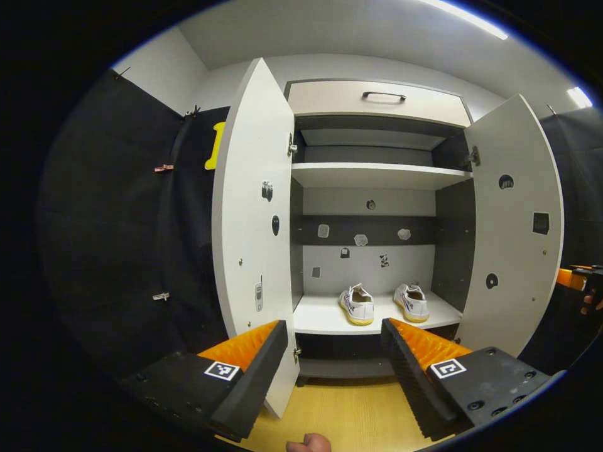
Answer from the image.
Give an estimate of the distance between the point at <277, 166> and the point at <347, 154>. Report lengths in centimetres. Return JSON. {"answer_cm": 42.1}
For my depth test, please say which of the point at <361, 107> and the point at <347, 154> is the farther object. Return JSON. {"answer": "point at <347, 154>"}
Along the viewing direction, how far away is the point at <260, 196>? Report lengths in centimetres. Return JSON. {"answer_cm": 28.7}
What's the camera's distance to the point at <310, 132>? Report lengths in centimetres. Return JSON. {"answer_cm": 56.5}
